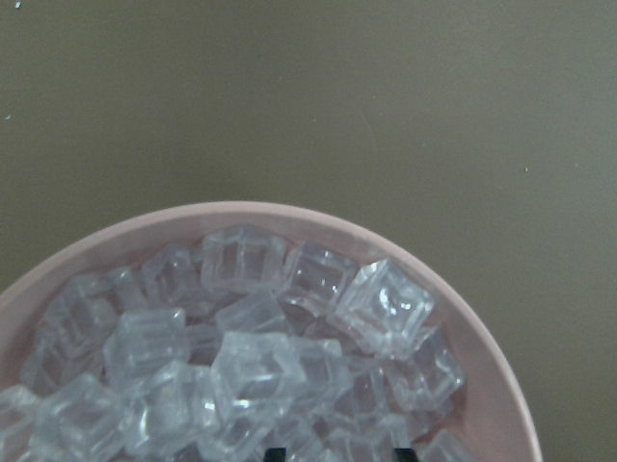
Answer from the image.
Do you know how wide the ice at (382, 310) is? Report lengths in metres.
0.029

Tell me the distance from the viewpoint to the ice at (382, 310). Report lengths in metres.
0.163

